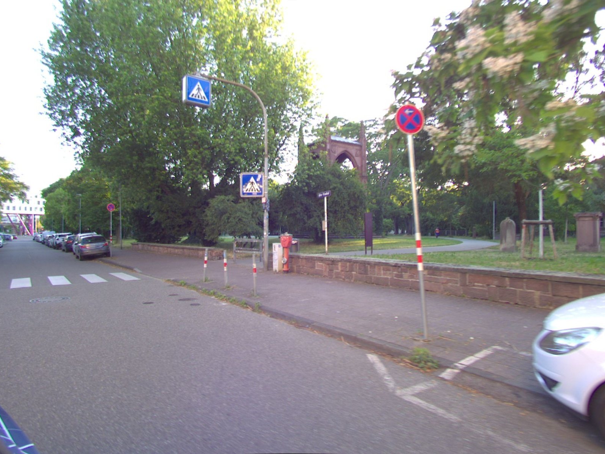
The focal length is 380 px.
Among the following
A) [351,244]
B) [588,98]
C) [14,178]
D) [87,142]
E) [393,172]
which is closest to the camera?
[588,98]

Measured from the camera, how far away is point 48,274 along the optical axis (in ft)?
47.3

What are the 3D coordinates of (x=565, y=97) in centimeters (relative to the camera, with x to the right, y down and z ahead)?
(213, -102, 310)

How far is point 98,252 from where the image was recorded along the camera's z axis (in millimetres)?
22800

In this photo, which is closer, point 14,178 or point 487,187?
point 487,187

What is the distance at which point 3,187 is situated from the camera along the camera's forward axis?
3585 cm

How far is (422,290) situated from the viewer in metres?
8.37

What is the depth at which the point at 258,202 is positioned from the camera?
73.6 ft

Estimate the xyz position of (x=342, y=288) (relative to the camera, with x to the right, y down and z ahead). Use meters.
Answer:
(0.98, 1.45, 9.22)

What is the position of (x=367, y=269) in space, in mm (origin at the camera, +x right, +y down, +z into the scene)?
(1667, 1048, 9674)

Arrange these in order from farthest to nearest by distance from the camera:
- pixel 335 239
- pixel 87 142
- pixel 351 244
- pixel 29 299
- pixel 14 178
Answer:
1. pixel 14 178
2. pixel 335 239
3. pixel 351 244
4. pixel 87 142
5. pixel 29 299

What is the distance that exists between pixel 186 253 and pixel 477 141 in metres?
17.5

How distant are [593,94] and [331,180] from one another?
78.9ft

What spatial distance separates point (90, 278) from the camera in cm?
1304

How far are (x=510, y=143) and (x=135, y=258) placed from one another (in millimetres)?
19760

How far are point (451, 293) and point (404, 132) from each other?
3686mm

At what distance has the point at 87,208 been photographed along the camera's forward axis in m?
47.0

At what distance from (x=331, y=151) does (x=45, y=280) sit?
90.7 feet

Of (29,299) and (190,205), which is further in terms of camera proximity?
(190,205)

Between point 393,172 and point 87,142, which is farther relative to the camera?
point 393,172

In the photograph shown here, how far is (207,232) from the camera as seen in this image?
64.2 feet

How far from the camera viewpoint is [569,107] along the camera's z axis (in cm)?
310

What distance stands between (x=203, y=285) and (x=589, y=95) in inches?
361
